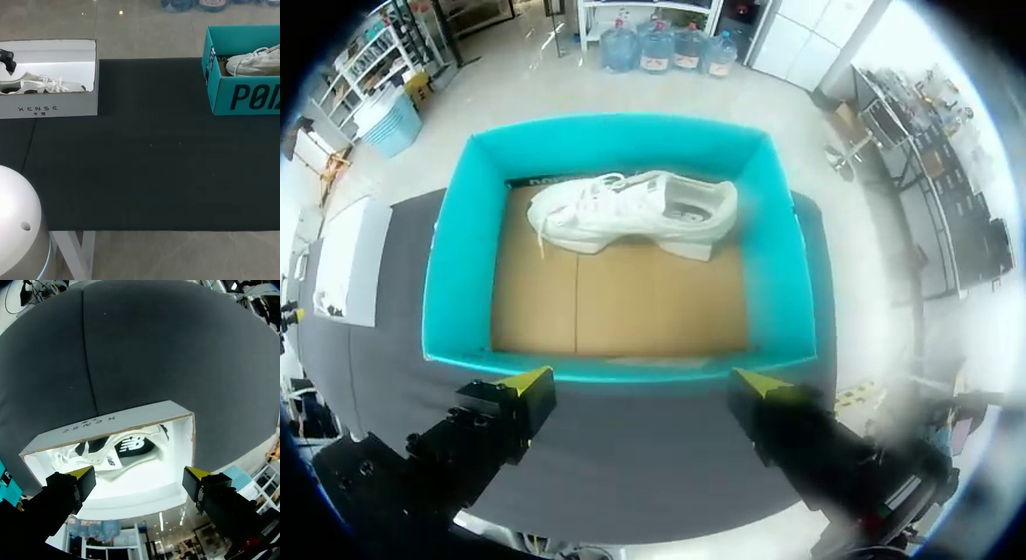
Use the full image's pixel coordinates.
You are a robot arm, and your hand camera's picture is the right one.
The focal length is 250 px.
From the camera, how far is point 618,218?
285 millimetres

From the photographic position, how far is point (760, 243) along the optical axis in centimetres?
30.1

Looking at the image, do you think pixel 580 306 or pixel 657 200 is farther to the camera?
pixel 580 306

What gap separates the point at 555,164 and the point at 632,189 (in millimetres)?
149

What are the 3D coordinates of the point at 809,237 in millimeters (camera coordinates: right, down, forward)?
(325, -90, 403)

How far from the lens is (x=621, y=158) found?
327mm

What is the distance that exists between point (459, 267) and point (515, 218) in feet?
0.467

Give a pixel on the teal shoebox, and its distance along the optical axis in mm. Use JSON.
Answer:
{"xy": [468, 234], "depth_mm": 261}

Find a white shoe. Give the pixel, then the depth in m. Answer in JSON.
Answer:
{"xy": [636, 210], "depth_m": 0.277}

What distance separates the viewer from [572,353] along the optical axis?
32.5cm

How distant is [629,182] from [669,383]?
0.736ft

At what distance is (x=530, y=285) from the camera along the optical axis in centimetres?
33.9

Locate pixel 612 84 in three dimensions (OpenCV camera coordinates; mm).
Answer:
(-259, -1519, 1423)

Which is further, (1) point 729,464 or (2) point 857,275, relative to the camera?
(2) point 857,275

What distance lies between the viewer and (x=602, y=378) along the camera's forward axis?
0.184 metres

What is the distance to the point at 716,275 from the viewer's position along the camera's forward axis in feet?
1.185

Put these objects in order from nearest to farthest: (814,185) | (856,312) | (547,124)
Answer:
(547,124)
(856,312)
(814,185)

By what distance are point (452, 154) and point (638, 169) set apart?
5.977 ft

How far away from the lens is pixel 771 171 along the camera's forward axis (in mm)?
256
